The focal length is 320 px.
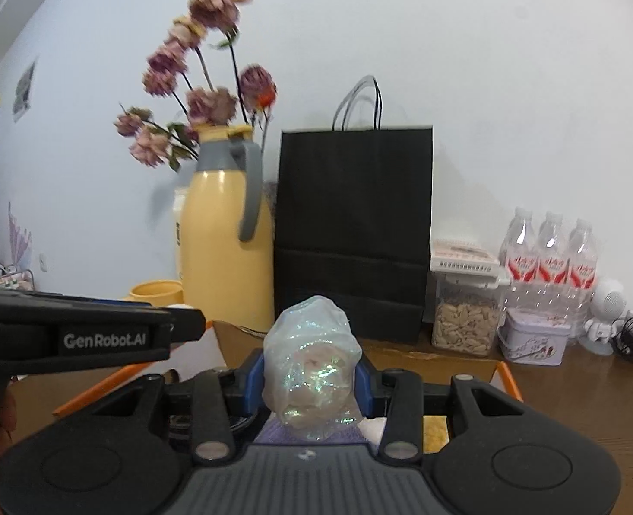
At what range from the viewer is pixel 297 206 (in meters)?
0.520

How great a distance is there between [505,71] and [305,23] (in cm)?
41.1

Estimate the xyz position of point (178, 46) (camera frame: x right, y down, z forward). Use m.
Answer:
(-0.213, -0.339, 0.395)

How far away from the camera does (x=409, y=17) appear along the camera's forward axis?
1.577 feet

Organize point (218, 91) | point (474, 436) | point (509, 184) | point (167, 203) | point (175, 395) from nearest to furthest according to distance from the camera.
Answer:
1. point (474, 436)
2. point (175, 395)
3. point (218, 91)
4. point (509, 184)
5. point (167, 203)

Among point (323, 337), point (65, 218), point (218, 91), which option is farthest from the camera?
point (65, 218)

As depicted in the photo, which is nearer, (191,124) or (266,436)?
(266,436)

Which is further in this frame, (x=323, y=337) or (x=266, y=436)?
(x=266, y=436)

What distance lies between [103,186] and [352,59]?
0.827 meters

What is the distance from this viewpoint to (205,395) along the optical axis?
0.076m

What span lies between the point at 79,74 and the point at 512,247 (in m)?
1.486

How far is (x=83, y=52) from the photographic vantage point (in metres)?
0.828

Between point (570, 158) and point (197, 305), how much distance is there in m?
0.676

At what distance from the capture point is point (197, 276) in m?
0.419

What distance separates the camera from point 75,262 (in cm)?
99.2

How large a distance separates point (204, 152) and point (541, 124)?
1.865ft

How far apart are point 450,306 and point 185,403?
425 millimetres

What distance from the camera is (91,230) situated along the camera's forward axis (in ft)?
3.002

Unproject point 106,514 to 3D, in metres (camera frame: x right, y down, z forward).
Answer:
(-0.033, 0.039, 0.029)

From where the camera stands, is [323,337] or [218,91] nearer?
[323,337]

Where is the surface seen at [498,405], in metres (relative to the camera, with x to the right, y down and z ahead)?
(0.050, 0.039, 0.071)

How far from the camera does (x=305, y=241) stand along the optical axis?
0.523m

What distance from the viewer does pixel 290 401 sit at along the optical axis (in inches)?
4.38
